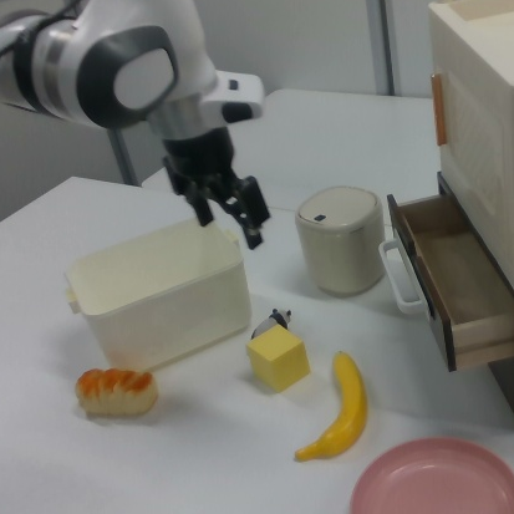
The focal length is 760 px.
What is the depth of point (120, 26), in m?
0.698
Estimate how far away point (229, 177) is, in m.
0.874
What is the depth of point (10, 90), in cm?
73.6
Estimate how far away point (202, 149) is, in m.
0.834
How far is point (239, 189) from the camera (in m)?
0.853
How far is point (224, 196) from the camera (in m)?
0.886
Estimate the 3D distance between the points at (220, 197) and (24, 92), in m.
0.239
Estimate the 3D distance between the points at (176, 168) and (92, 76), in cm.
19.4
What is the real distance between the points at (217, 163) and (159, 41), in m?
0.168
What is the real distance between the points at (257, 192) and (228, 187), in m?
0.034
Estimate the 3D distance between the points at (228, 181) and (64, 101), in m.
0.217
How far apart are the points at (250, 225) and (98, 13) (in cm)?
28.5
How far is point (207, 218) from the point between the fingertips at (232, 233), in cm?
4.5
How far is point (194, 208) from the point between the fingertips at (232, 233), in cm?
5.7
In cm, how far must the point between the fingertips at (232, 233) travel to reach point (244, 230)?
5.9
